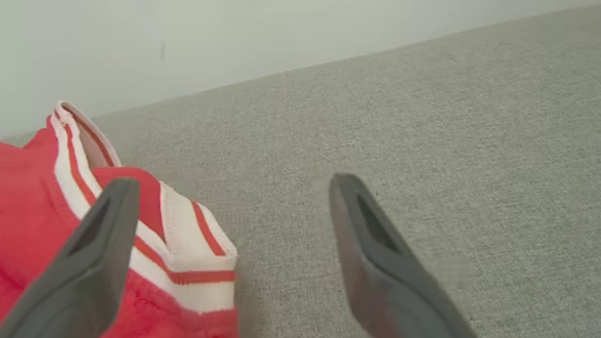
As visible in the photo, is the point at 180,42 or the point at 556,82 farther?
the point at 180,42

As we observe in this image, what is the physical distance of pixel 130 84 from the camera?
0.582 metres

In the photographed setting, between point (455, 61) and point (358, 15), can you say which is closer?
point (455, 61)

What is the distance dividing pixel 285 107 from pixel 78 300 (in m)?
0.287

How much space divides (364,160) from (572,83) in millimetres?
148

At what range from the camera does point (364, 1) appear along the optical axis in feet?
1.830

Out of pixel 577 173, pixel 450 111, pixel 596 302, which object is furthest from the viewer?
pixel 450 111

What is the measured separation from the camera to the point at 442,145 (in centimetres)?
27.8

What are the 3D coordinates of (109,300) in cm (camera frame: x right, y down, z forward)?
(-3.5, 2.4, 8.5)

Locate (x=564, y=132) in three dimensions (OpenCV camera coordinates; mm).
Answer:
(142, -20, 271)

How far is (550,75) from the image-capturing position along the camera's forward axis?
1.075ft

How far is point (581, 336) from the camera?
17.5 centimetres

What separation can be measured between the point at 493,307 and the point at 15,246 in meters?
0.189

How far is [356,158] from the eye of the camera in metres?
0.279

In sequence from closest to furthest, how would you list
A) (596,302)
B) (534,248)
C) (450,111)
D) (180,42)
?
(596,302) < (534,248) < (450,111) < (180,42)

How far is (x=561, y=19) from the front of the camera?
1.458 ft

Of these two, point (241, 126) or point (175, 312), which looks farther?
point (241, 126)

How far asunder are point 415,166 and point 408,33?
358 millimetres

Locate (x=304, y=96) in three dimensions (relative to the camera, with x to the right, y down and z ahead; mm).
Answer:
(3, -56, 368)

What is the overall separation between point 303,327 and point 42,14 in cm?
51.2

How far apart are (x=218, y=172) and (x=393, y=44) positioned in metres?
0.366

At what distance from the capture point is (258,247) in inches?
9.14

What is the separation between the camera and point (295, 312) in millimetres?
200
